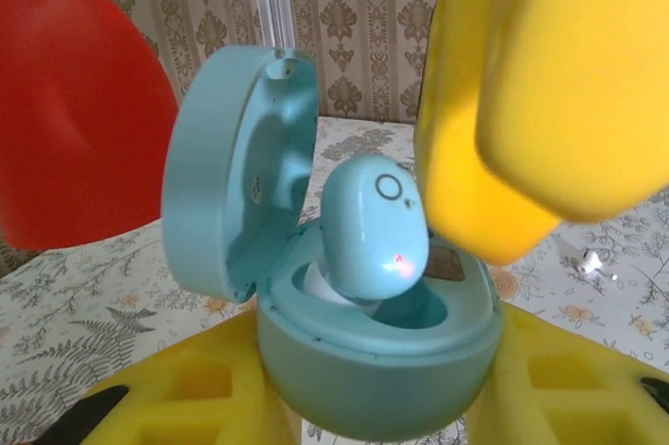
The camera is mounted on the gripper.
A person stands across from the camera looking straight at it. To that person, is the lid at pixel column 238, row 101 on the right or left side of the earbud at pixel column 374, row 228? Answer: right
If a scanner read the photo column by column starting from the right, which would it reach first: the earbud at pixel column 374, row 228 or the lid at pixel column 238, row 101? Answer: the earbud
